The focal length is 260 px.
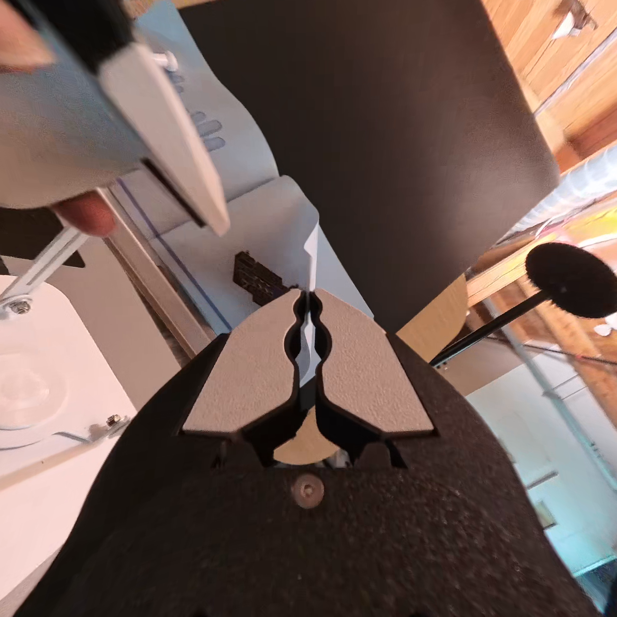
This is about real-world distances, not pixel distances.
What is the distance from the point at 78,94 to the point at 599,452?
19.312 feet

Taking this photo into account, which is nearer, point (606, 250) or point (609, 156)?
point (609, 156)

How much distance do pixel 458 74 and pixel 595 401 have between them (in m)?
5.323

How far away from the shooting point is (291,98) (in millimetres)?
202

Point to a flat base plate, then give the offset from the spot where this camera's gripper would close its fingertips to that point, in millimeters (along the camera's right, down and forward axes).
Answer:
(50,383), offset (-218, 72, 74)

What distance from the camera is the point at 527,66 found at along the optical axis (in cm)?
223.5

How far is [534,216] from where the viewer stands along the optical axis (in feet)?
6.862

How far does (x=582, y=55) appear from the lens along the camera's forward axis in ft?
6.266

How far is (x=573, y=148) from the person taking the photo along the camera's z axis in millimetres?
2296

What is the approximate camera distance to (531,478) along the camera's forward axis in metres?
4.003

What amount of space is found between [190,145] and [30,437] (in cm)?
24.8

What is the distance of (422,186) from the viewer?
0.783 ft

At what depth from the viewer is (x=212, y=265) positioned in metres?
0.164

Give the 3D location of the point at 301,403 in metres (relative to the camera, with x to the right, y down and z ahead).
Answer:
(-0.005, 0.068, 0.185)

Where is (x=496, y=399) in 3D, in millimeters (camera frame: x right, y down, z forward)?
(2975, 1440, 4093)

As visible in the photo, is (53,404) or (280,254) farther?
(53,404)

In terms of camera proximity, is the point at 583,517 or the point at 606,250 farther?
the point at 583,517

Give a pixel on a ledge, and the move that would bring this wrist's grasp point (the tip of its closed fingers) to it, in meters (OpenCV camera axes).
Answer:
(160, 294), offset (-0.085, 0.000, 0.004)

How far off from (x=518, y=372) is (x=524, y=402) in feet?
1.549

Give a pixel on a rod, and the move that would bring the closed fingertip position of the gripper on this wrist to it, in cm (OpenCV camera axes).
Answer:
(567, 281), offset (114.6, -11.3, 99.9)
